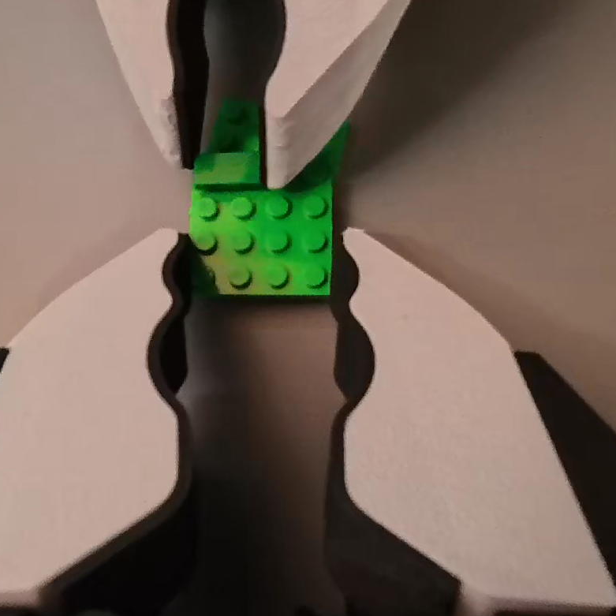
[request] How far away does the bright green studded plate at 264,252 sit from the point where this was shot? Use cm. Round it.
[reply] 14
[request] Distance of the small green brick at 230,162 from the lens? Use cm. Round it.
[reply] 14
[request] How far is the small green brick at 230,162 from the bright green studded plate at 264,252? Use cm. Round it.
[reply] 2
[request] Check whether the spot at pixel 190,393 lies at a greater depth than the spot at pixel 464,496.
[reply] Yep.
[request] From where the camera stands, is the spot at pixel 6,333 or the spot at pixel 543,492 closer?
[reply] spot at pixel 543,492
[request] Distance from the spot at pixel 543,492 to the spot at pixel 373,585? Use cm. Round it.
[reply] 2
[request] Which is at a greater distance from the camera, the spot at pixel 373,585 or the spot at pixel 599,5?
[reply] spot at pixel 599,5
